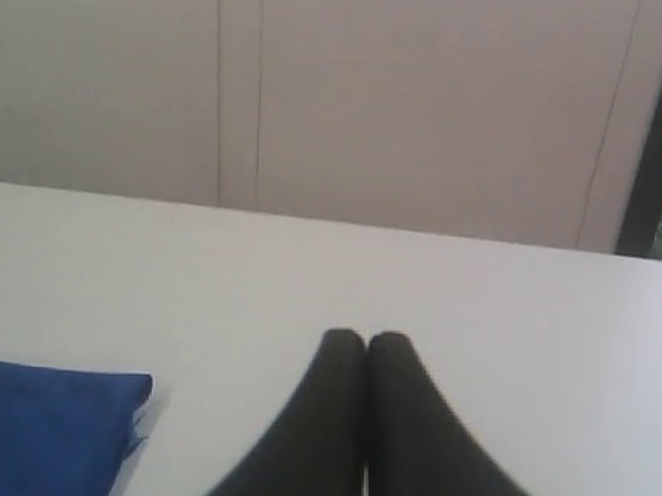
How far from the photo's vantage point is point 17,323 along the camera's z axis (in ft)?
2.051

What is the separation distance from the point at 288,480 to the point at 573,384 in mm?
554

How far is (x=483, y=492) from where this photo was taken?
0.249 ft

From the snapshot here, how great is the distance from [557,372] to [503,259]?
0.170 meters

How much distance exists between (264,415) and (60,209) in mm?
373

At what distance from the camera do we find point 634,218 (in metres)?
0.934

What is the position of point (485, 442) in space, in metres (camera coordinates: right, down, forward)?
(0.109, 0.137, 0.533)

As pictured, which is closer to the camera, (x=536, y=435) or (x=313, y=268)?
(x=536, y=435)

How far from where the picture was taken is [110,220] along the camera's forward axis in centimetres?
77.6

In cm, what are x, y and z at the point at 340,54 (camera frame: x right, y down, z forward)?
(1.1, -22.8, 86.0)

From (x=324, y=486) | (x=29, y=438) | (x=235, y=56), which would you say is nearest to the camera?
(x=324, y=486)

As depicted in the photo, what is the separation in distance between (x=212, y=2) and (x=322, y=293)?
15.13 inches

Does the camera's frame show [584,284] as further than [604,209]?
No

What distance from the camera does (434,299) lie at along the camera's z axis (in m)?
0.678

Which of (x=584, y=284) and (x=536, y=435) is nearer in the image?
(x=536, y=435)

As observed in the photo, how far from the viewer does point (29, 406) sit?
1.755 feet

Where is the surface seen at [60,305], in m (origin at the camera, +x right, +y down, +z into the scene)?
(-0.228, 0.048, 0.647)

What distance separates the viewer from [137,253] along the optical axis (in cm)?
72.5

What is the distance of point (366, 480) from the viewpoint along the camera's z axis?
10.1 cm

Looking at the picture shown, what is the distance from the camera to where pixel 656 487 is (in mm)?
505

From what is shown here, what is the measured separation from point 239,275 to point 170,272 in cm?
6.3

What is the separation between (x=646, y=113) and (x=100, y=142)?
0.669 m

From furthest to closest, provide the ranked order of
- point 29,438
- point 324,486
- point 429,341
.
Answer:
1. point 429,341
2. point 29,438
3. point 324,486
